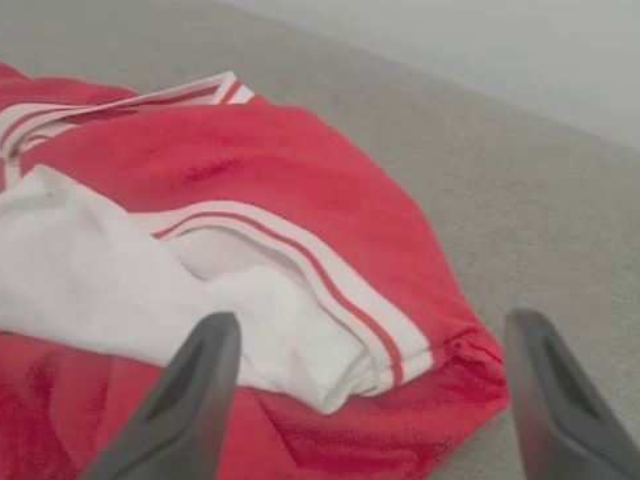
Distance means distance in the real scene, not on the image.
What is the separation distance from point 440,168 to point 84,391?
21.6 cm

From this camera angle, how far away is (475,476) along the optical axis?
8.39 inches

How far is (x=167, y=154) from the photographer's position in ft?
0.799

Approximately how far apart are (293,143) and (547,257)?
0.422ft

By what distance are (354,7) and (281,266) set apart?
0.500 metres

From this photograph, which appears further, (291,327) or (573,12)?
(573,12)

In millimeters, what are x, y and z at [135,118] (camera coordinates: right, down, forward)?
(-72, -47, 255)

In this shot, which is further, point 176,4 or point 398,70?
point 176,4

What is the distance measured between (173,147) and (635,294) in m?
0.202

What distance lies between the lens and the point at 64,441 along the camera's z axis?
189 mm

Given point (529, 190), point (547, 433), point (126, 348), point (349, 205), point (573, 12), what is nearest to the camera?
point (547, 433)

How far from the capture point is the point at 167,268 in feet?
0.674

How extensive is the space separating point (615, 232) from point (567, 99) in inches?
11.44

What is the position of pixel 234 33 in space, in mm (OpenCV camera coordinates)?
(-64, -155, 486)

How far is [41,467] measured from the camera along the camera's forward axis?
20.4 cm

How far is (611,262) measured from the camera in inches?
11.40

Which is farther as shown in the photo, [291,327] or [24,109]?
[24,109]

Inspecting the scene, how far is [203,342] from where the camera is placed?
10.0 centimetres

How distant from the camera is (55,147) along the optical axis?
0.253 meters

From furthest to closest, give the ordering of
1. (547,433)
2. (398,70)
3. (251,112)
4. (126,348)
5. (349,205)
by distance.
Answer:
(398,70), (251,112), (349,205), (126,348), (547,433)

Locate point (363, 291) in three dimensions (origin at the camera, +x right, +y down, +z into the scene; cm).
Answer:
(1.4, 1.6, 20.0)

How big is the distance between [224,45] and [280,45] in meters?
0.040

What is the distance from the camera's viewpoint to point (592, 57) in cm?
52.7
